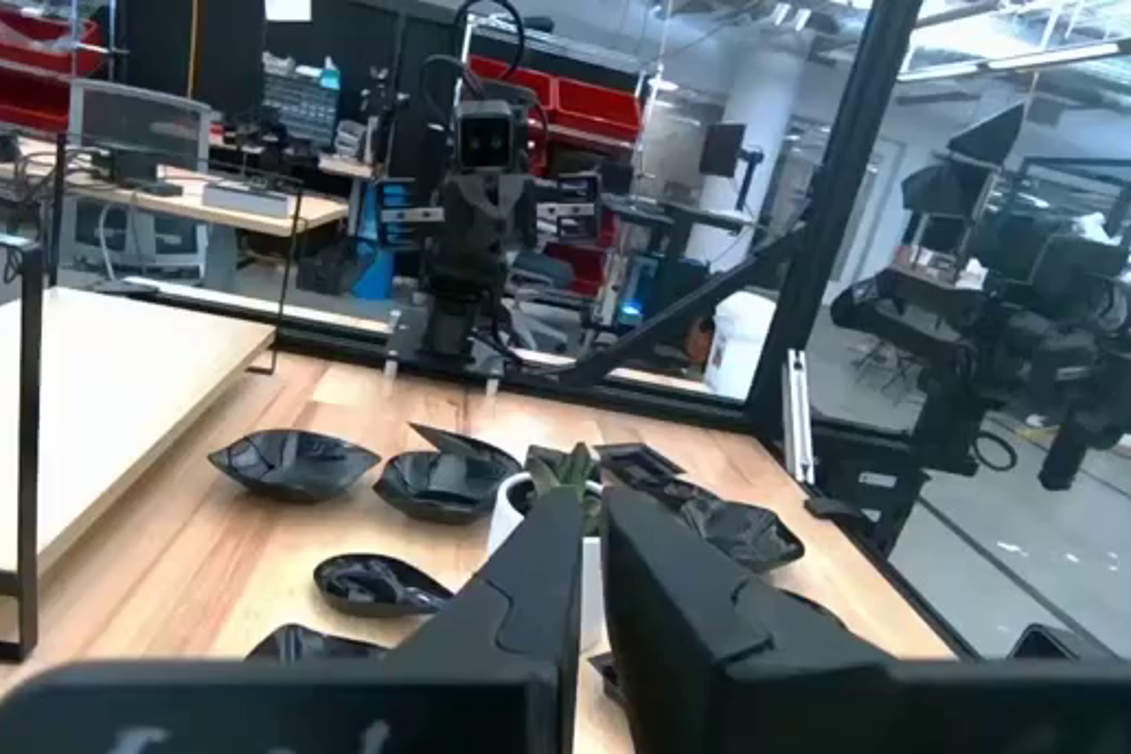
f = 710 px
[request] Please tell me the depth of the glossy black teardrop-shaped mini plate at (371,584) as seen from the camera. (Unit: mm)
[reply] 384
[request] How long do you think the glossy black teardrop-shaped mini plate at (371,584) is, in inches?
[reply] 2.7
